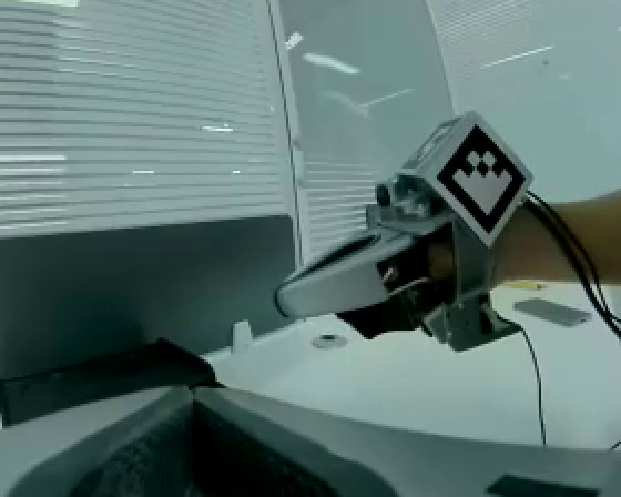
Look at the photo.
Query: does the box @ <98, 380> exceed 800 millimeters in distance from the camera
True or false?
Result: false
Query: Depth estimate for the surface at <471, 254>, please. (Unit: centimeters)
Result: about 22.1 centimeters
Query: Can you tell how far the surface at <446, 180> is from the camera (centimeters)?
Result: about 21.3 centimeters
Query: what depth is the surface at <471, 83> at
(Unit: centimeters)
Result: about 162.2 centimeters
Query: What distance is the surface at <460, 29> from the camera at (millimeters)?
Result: about 1584 millimeters
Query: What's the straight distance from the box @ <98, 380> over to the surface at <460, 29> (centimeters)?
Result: about 207.2 centimeters
